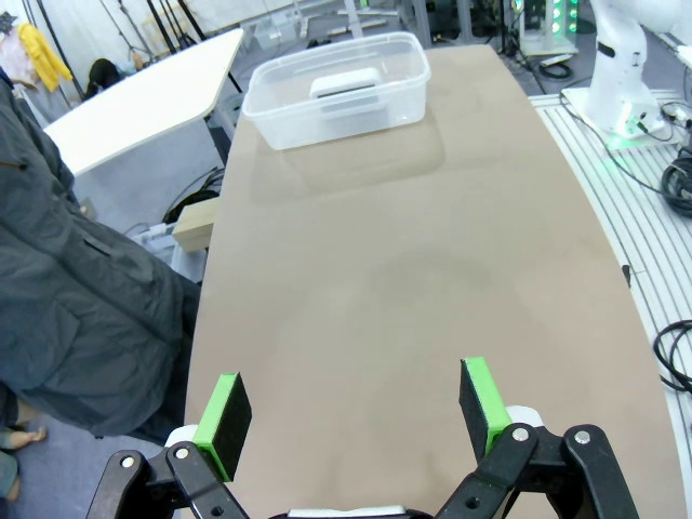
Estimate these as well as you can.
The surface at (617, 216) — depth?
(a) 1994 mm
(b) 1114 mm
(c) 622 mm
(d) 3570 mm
c

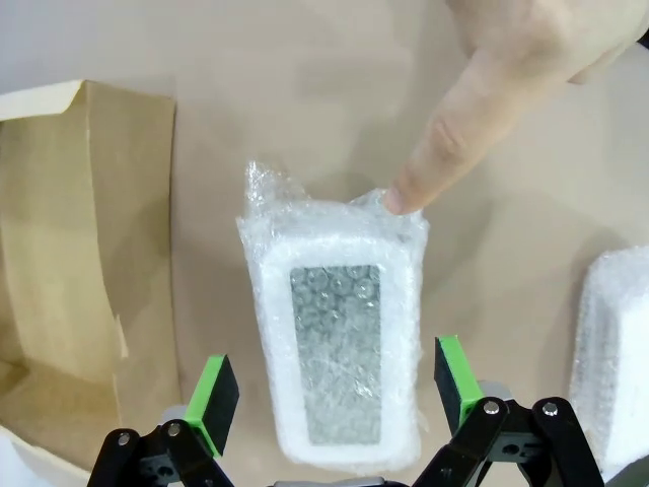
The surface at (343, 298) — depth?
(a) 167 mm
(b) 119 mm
a

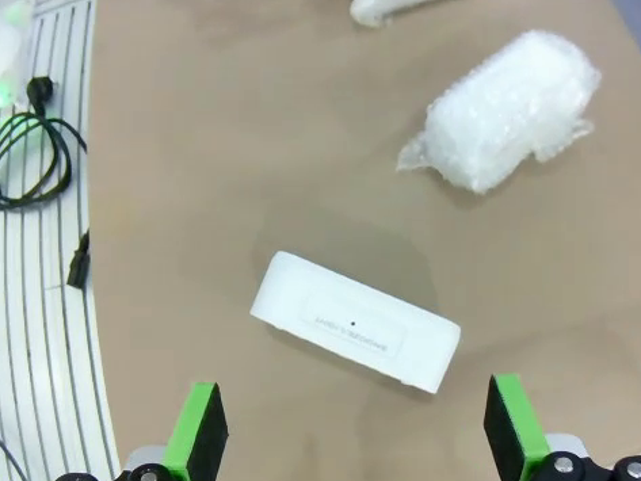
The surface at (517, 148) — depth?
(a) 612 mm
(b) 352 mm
b

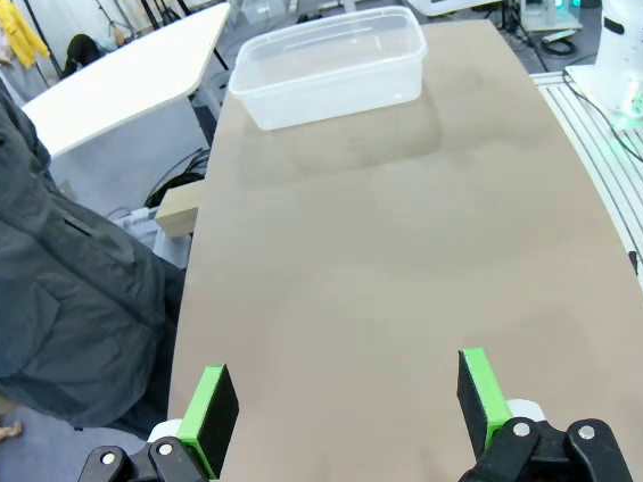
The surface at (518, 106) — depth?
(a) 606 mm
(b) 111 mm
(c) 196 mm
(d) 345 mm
a

